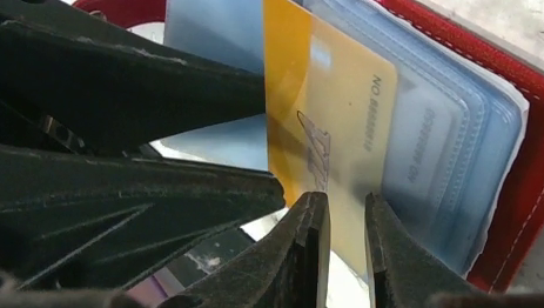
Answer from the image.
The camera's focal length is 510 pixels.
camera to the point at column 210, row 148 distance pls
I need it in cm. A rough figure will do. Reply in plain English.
The estimated depth of the point at column 210, row 148 from the camera is 21 centimeters.
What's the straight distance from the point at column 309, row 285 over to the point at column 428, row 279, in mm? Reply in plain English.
The distance separating the point at column 309, row 285 and the point at column 428, row 279 is roughly 27 millimeters.
